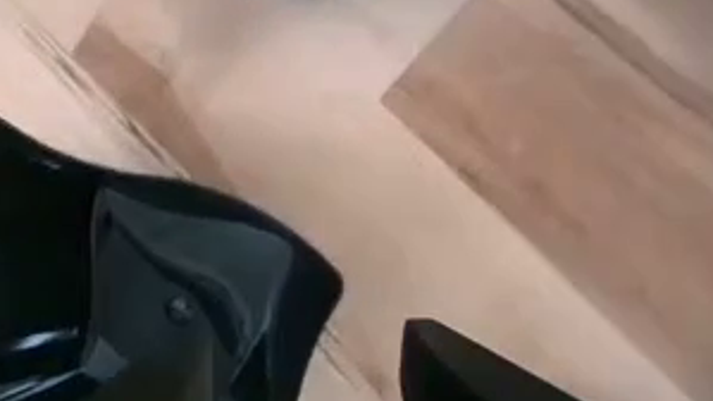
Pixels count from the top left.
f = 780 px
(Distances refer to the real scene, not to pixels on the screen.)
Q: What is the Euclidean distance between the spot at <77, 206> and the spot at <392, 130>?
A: Roughly 68 mm.
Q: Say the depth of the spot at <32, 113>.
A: Depth: 187 mm.
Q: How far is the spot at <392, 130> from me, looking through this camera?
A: The spot at <392, 130> sits about 163 mm away.
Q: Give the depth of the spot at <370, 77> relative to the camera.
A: I'd say 163 mm.
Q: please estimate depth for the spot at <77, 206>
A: Roughly 156 mm.
